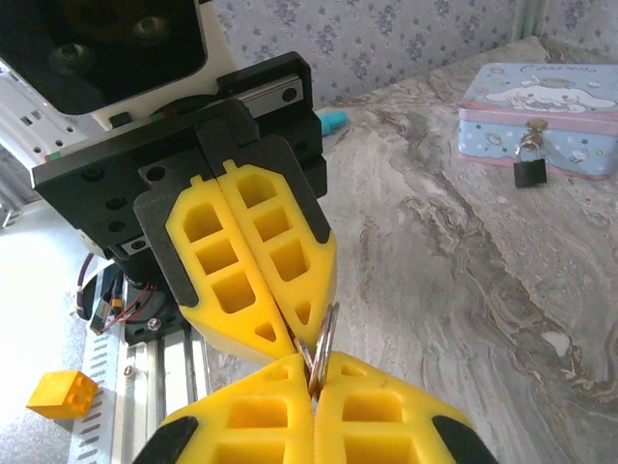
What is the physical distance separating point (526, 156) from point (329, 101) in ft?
1.327

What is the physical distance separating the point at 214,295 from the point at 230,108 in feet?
0.204

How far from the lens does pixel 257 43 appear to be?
63.0 cm

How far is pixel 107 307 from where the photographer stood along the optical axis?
42.7 centimetres

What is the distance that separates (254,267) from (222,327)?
1.9 centimetres

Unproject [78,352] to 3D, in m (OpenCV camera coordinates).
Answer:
(-0.251, 0.130, 0.404)

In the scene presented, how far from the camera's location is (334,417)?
2.54 inches

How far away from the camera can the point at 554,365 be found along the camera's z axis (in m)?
0.295

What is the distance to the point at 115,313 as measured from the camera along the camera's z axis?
422 millimetres

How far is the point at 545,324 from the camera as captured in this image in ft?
1.052

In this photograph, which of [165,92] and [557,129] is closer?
[165,92]

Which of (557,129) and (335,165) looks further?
(335,165)

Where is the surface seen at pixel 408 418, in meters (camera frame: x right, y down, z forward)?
(0.017, 0.031, 0.063)

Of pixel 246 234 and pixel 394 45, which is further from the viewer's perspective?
pixel 394 45

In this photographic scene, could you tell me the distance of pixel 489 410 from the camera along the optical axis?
28.3 centimetres

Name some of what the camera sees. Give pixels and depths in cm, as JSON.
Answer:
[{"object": "tin", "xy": [542, 102], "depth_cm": 42.3}, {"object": "padlock", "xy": [528, 167], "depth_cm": 42.5}]

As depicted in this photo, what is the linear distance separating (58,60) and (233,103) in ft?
0.166

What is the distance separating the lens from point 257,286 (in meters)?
0.109
